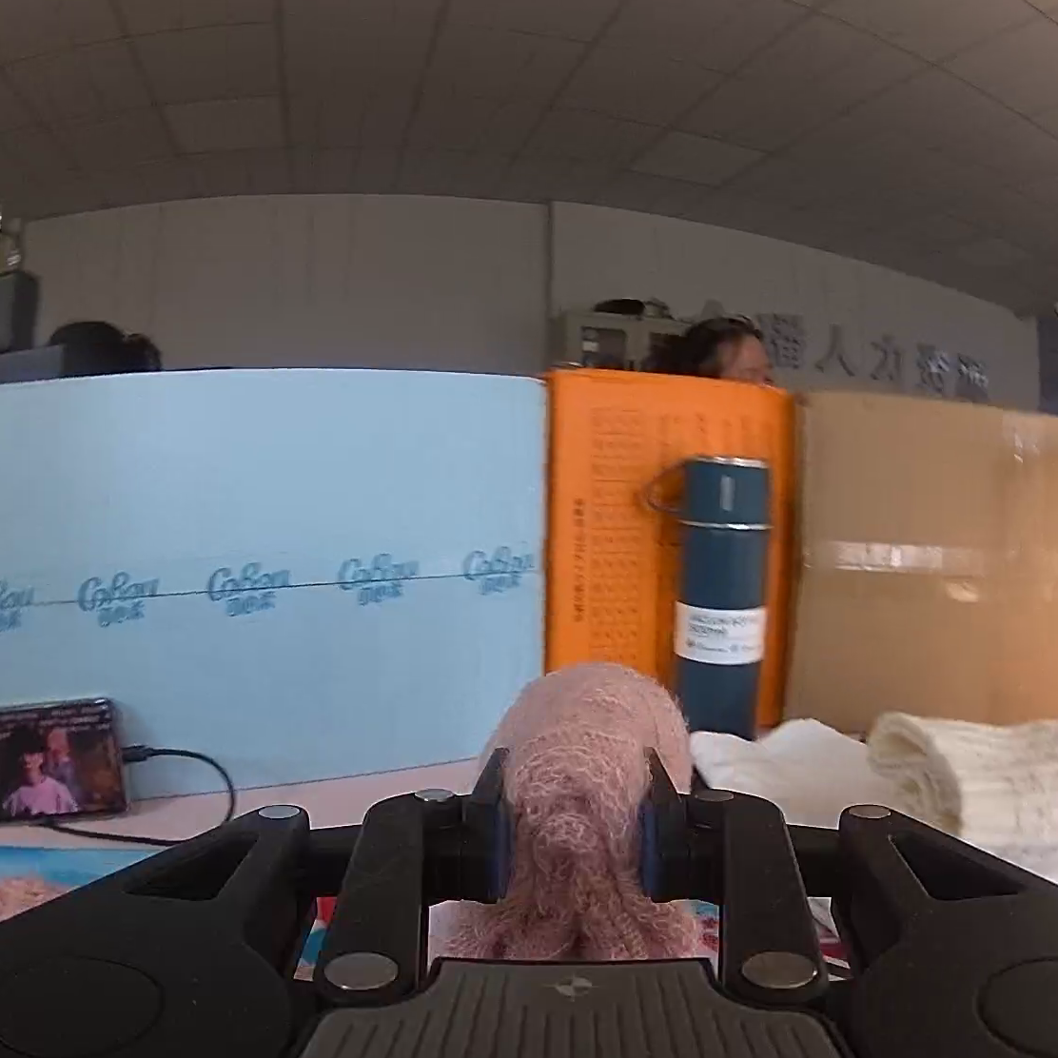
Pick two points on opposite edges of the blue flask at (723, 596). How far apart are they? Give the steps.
True size ~ 6.3 cm
Opposite edges: (677, 595), (765, 597)
Size in the image = sqrt((765 - 677)**2 + (597 - 595)**2) = 88 px
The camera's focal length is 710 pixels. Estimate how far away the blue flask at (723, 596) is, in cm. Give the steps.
Distance from the camera = focal length * true size / size in the image = 710 * 6.3 / 88 = 50.8 cm
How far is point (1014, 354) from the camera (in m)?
4.852
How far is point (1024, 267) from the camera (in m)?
3.847
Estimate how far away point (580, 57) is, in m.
2.212
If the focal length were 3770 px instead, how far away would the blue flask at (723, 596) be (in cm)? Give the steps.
Distance from the camera = focal length * true size / size in the image = 3770 * 6.3 / 88 = 269.9 cm
